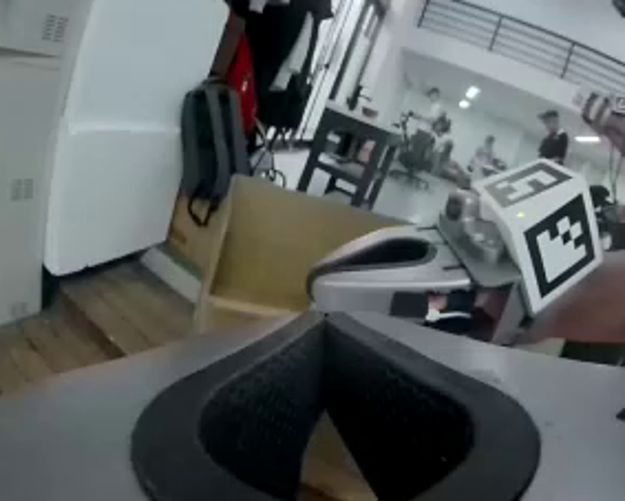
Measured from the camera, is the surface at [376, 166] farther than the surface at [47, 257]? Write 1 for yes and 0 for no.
1
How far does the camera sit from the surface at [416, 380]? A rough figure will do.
0.08 m.
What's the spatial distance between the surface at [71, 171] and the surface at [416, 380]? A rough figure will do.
1.05 m.
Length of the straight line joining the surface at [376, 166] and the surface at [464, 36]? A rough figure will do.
5.11 m.
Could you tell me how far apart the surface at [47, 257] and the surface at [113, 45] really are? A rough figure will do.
0.71 m.
